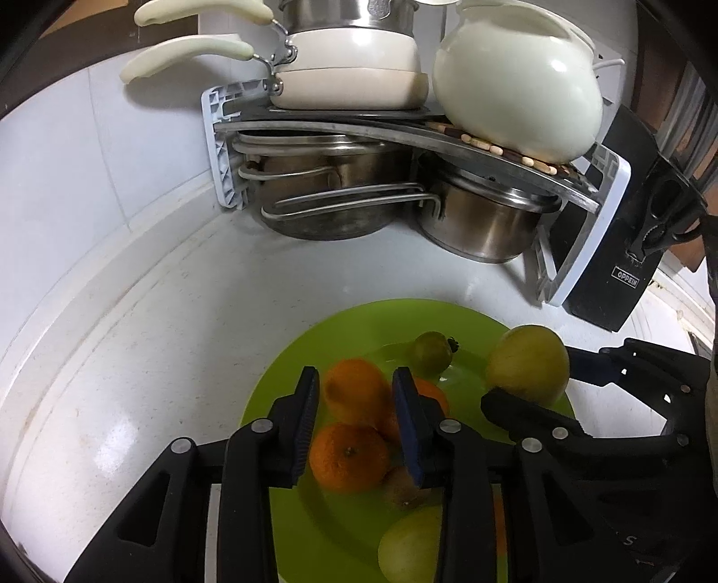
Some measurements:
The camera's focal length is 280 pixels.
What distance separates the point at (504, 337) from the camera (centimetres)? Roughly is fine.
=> about 13 centimetres
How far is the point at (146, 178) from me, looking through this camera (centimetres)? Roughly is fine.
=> about 21 centimetres
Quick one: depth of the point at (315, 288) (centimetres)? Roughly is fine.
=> about 24 centimetres
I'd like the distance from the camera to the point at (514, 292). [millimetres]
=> about 251 millimetres
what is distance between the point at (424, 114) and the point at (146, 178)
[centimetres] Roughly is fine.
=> about 29 centimetres
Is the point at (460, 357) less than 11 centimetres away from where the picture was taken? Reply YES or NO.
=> NO
